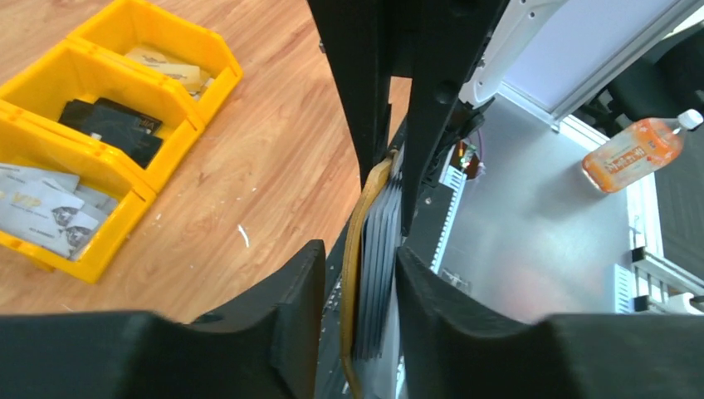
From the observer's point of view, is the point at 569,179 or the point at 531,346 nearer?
the point at 531,346

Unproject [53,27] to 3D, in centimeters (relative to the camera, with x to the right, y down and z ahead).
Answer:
(-44.9, -25.9, 52.2)

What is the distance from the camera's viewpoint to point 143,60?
52.9cm

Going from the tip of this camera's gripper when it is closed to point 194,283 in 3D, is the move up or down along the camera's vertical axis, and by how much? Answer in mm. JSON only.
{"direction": "down", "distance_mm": 78}

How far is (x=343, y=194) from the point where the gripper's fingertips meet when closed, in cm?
40.7

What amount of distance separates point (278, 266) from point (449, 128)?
0.337m

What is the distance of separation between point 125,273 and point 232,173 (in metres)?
0.183

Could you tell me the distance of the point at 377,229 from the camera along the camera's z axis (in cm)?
11.6

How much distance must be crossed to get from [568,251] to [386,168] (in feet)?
2.121

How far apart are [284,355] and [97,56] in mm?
510

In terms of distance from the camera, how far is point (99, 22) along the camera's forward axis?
46.3cm

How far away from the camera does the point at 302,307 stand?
107mm

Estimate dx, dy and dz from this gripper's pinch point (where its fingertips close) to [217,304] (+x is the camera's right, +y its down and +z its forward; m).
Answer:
(-0.166, 0.102, 0.274)

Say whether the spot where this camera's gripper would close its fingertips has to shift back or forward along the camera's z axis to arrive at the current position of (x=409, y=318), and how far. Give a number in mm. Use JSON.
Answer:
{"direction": "back", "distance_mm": 55}

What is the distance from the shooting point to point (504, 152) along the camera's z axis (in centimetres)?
72.8

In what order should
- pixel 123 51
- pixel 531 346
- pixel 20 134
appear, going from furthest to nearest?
pixel 123 51 → pixel 20 134 → pixel 531 346

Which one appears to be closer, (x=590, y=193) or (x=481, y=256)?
(x=481, y=256)

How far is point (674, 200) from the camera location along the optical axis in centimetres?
230.9

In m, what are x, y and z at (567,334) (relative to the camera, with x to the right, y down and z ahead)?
(0.020, 0.012, 0.033)

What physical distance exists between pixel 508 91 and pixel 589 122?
1.869 meters

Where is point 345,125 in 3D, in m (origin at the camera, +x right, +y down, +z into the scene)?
(-0.022, -0.133, 0.619)

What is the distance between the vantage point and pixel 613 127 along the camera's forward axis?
7.179 ft

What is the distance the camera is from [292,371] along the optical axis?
0.095m

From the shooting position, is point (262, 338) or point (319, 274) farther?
point (319, 274)

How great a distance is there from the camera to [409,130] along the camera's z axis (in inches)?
5.34

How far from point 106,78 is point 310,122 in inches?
11.13

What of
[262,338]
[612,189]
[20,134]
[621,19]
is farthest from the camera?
[612,189]
